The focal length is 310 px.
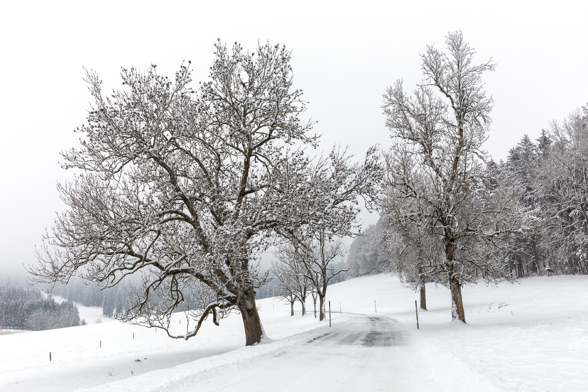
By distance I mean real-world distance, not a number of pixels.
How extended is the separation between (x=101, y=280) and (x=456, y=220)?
16167mm

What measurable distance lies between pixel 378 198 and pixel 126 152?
32.1 ft

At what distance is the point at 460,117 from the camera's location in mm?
16766

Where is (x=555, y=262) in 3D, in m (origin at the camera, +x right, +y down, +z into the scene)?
(39.57, 10.04, 46.44)

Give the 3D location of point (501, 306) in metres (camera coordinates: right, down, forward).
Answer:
(17.15, 9.09, 25.30)

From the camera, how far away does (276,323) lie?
37.4m

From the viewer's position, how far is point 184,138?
11.2 m

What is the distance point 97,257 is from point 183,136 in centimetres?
540

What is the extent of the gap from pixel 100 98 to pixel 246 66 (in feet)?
17.8

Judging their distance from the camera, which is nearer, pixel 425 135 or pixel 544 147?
pixel 425 135

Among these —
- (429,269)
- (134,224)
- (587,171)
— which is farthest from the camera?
(587,171)

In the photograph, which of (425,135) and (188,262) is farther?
(425,135)

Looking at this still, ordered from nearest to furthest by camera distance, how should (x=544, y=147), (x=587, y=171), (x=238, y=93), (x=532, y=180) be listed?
(x=238, y=93)
(x=587, y=171)
(x=544, y=147)
(x=532, y=180)

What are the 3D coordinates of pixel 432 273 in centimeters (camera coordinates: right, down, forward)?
(746, 418, 1652)

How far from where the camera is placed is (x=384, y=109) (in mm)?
17891

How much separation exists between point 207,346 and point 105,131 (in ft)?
58.3

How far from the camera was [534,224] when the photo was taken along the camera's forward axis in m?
16.2

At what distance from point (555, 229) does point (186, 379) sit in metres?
39.0

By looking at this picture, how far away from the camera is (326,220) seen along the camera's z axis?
11.7 m

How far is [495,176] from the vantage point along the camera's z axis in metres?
15.8

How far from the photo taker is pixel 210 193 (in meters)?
11.2

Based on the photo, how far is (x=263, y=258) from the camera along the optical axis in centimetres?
1370

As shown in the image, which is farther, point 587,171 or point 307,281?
point 307,281
